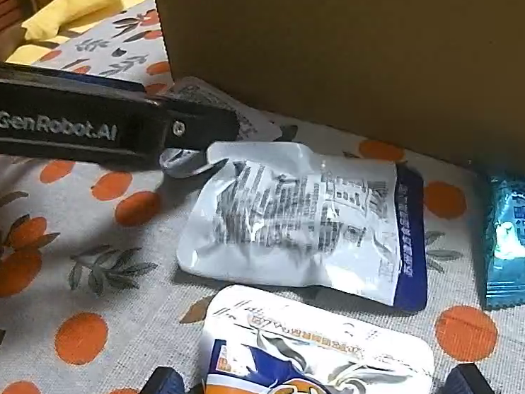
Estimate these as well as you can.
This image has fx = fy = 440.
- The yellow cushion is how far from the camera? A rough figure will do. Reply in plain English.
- Depth: 500 mm.
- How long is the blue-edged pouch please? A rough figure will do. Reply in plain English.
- Approximately 83 mm.
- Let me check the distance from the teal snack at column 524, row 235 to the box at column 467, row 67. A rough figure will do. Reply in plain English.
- Looks like 67 mm.
